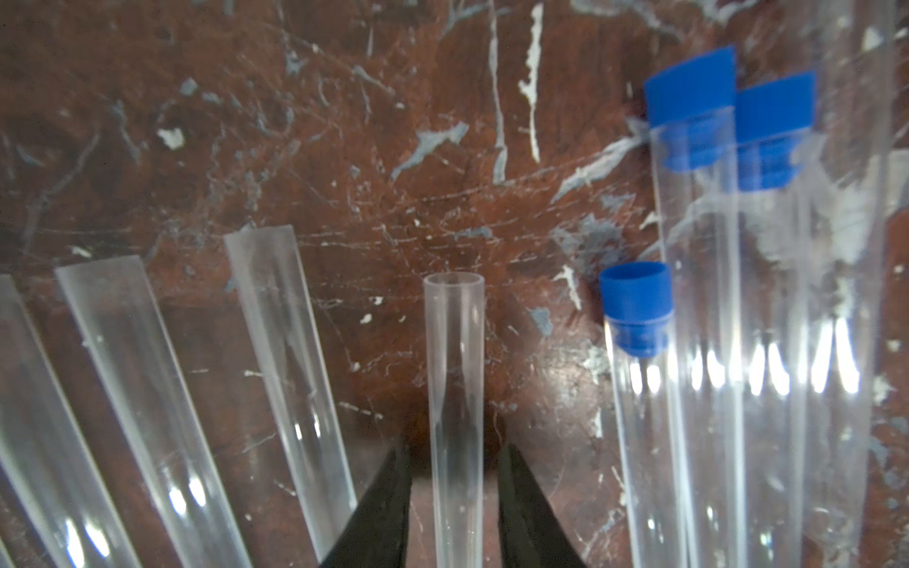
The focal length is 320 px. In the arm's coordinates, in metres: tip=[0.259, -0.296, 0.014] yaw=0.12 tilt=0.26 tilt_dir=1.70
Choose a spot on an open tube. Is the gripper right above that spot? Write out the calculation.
Open tube: pixel (454, 369)
Where the gripper would land: (453, 455)
Error right in the image ≈ 0.000 m
Error up in the image ≈ 0.027 m
Image right, in the arm's axes = (cos(yaw), sin(yaw)) = (cos(0.12), sin(0.12)) = (0.993, 0.120)
Image up, in the arm's axes = (-sin(yaw), cos(yaw)) = (-0.120, 0.993)
Move = error right · image right + error up · image up = 0.000 · (0.993, 0.120) + 0.027 · (-0.120, 0.993) = (-0.003, 0.027) m
Target = tip + move = (0.259, -0.296) + (-0.003, 0.027) = (0.256, -0.269) m
Distance to move = √((-0.003)² + 0.027²) = 0.027 m
Lined up (within 0.02 m)? 0.027 ≥ 0.02, so no
